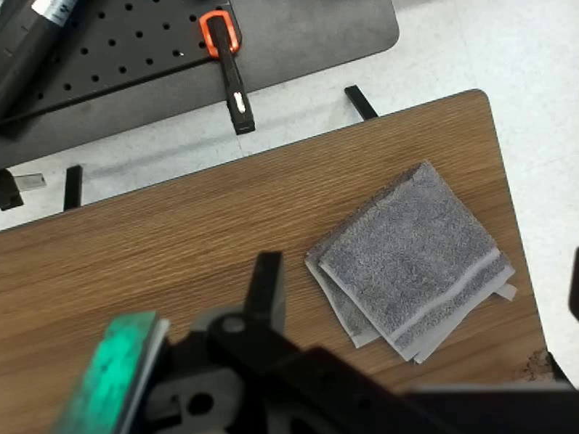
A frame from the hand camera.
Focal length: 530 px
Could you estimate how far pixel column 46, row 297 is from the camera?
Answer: Approx. 58.9 centimeters.
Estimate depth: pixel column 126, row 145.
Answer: Approx. 126.4 centimeters.
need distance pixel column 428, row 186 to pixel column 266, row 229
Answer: Approx. 18.9 centimeters.
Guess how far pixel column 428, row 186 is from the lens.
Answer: Approx. 59.6 centimeters.
